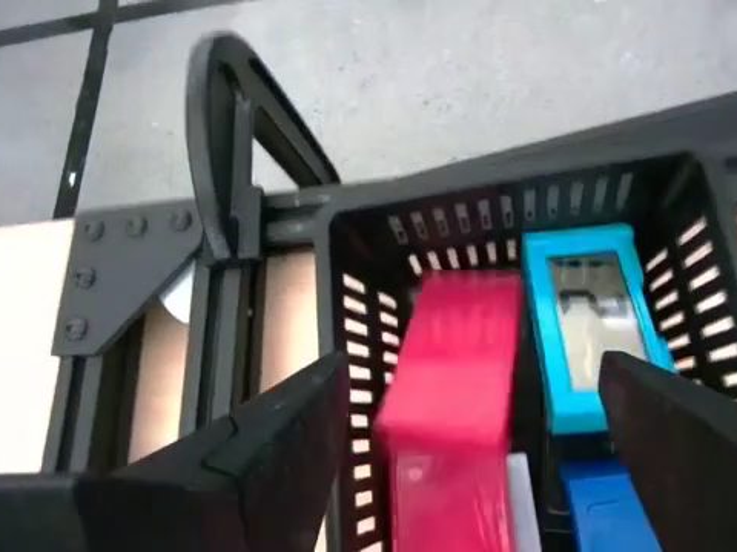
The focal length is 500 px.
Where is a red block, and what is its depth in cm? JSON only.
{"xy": [453, 390], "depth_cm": 13.5}
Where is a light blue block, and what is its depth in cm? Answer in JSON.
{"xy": [584, 313], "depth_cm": 14.4}
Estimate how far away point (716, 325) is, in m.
0.130
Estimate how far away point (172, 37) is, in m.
1.398
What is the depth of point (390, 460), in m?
0.141
